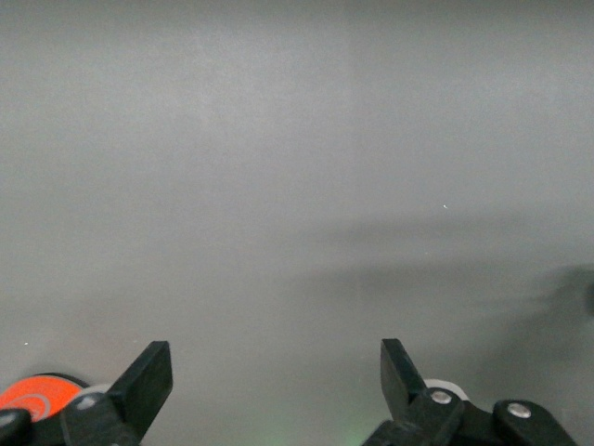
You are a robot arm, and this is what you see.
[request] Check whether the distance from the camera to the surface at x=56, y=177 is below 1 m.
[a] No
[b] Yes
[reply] b
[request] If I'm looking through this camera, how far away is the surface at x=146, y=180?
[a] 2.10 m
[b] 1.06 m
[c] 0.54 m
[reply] c
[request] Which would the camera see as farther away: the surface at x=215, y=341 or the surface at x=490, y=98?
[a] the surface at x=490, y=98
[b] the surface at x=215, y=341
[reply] b
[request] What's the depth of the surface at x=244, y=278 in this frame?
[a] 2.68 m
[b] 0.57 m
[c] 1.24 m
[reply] b
